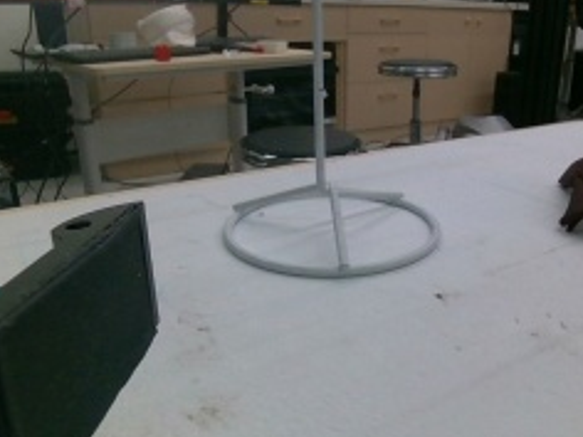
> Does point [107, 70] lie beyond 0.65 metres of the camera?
Yes.
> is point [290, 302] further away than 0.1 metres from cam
Yes.
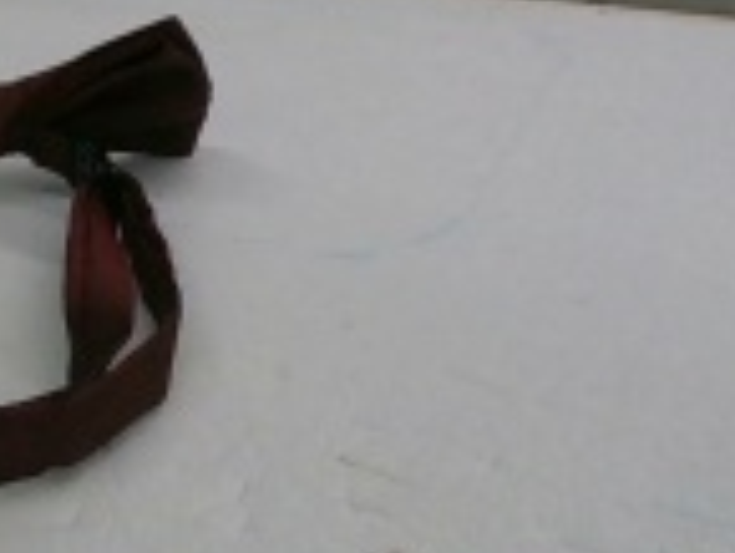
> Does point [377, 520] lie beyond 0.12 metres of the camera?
Yes.
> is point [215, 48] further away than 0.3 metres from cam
Yes.
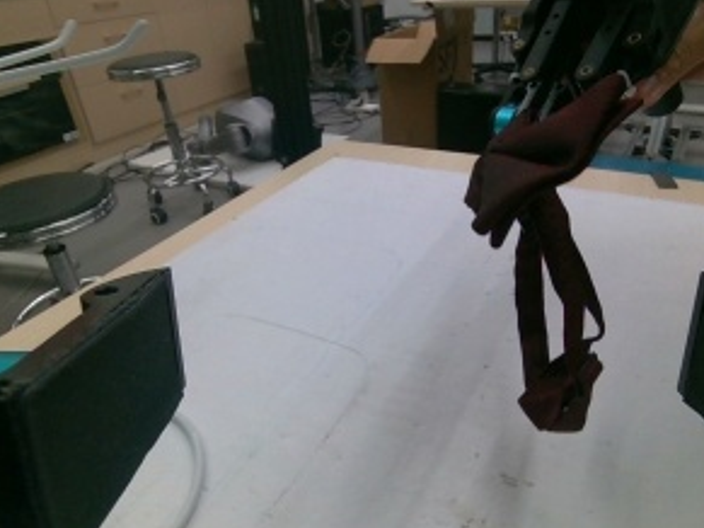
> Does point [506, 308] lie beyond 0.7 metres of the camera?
No.
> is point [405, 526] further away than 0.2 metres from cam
Yes.
